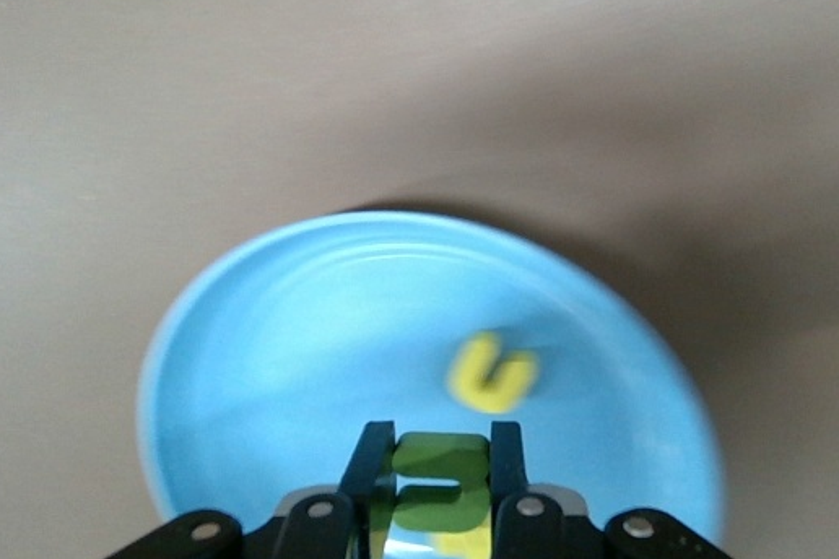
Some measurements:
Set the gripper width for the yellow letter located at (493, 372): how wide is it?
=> About 2.7 centimeters
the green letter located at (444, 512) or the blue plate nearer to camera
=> The green letter
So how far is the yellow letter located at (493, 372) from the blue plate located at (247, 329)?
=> About 8.7 centimeters
